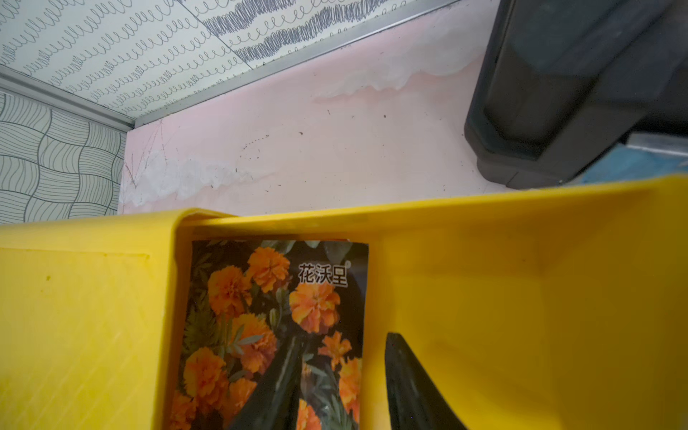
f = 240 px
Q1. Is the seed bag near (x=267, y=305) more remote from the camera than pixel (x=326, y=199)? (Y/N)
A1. N

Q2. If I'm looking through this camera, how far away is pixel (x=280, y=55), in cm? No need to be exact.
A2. About 39 centimeters

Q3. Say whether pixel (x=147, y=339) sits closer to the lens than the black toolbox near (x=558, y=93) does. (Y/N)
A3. Y

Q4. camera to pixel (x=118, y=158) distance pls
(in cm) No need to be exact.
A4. About 57 centimeters

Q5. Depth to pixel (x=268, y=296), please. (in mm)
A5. About 122 millimeters

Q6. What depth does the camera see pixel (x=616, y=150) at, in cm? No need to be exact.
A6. About 10 centimeters

